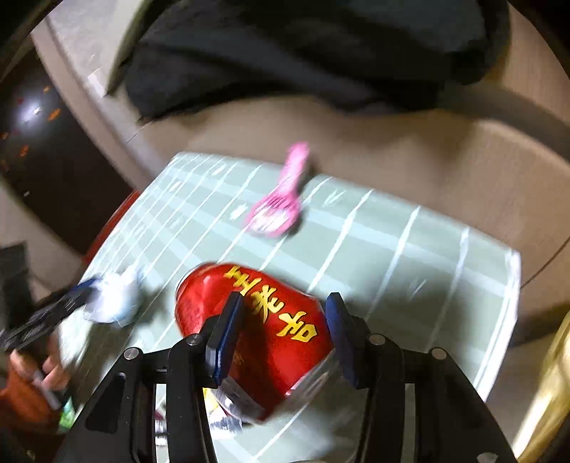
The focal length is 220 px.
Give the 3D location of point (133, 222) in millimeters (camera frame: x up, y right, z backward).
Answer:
(35, -282, -339)

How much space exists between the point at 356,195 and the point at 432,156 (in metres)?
0.080

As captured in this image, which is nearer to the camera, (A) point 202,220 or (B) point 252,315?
(B) point 252,315

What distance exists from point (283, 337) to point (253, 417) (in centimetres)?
4.7

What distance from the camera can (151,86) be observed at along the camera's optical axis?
23.0 centimetres

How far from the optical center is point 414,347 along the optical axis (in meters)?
0.111

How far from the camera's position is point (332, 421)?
0.334ft

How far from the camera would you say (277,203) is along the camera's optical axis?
194 millimetres

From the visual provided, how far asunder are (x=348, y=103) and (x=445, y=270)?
0.440 feet

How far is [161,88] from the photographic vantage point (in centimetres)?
21.9

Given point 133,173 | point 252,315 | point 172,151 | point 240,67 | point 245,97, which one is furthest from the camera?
point 133,173

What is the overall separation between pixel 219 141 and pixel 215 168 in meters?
0.043

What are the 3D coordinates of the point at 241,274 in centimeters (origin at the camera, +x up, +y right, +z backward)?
(-2.1, -2.7, -13.5)

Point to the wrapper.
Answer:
(114, 299)

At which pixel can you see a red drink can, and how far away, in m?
[264, 321], 0.109 m

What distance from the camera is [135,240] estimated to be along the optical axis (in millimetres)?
300

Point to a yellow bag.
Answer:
(549, 392)

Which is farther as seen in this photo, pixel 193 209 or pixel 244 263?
pixel 193 209

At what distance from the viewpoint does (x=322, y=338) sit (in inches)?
4.01

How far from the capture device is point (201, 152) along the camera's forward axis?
375mm
